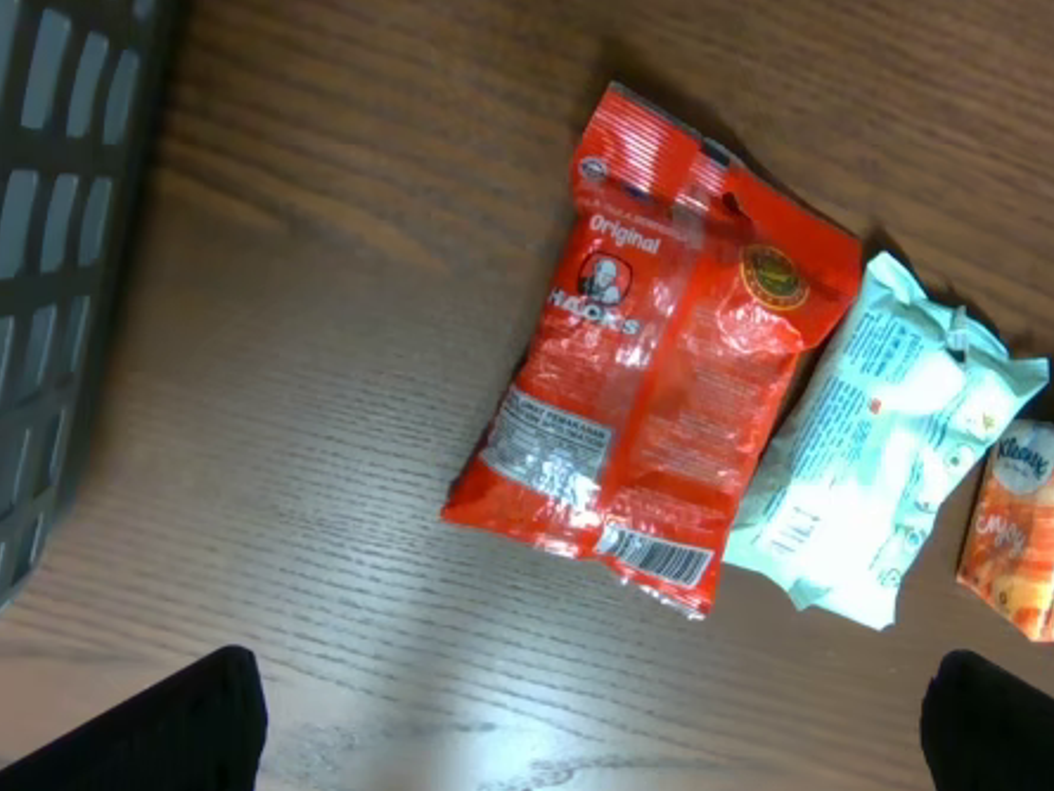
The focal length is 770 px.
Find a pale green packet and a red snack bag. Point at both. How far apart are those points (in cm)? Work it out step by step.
Pale green packet: at (917, 396), depth ≈ 28.4 cm
Red snack bag: at (707, 280), depth ≈ 26.0 cm
Gap in the image plane ≈ 9.0 cm
Depth gap = 28.4 − 26.0 = 2.4 cm
Total distance = √(gap in the image plane² + depth gap²) = √(9.0² + 2.4²) = 9.3 cm
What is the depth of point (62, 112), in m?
0.186
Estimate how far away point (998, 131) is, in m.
0.289
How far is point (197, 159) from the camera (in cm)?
27.1
